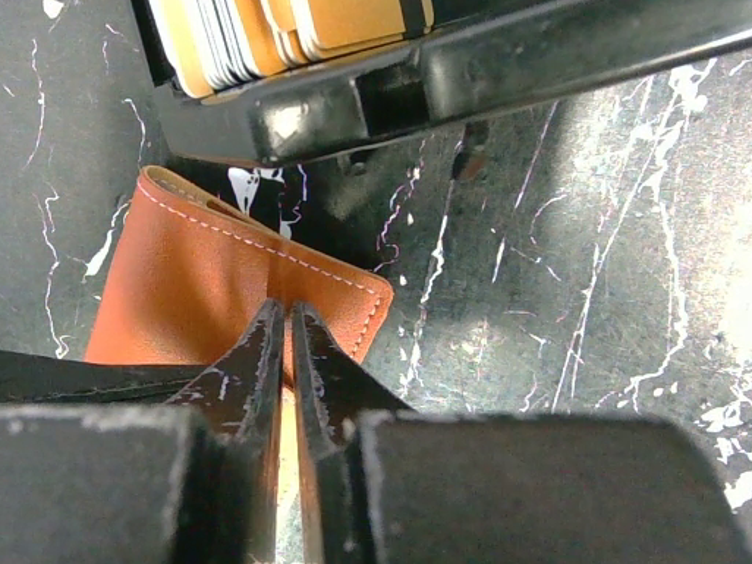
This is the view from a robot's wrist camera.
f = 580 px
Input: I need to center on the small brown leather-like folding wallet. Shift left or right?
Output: Left.
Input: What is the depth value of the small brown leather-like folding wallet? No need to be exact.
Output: Roughly 15 cm.
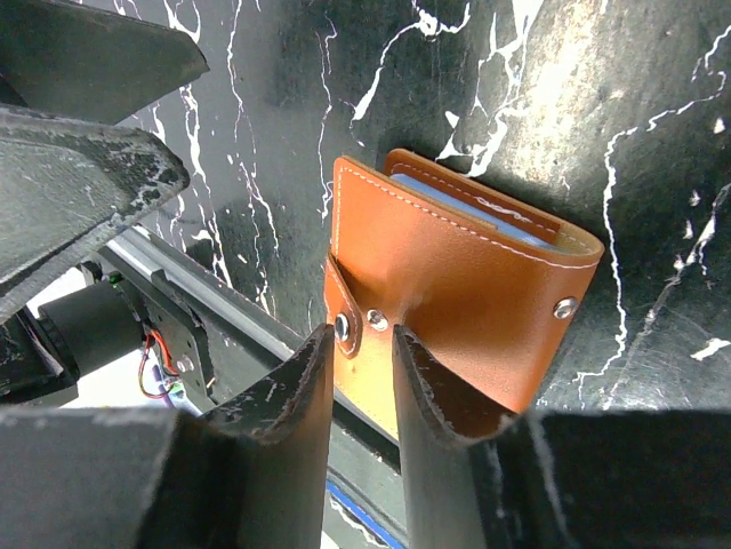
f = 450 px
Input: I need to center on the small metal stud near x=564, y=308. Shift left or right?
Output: Right.
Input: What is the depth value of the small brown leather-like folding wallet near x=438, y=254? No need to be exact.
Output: Roughly 13 cm.
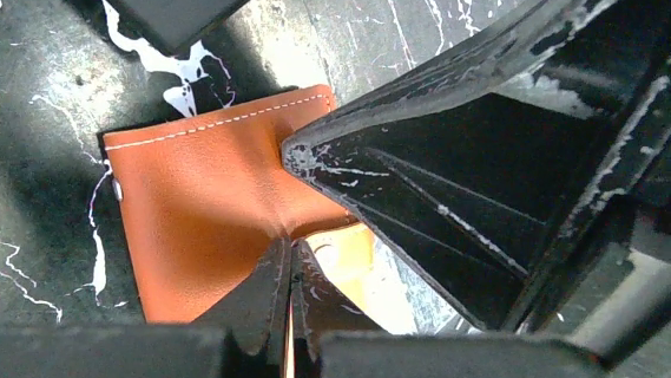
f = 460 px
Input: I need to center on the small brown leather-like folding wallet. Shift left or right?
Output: Left.
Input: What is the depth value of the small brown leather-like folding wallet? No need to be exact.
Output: Roughly 14 cm.
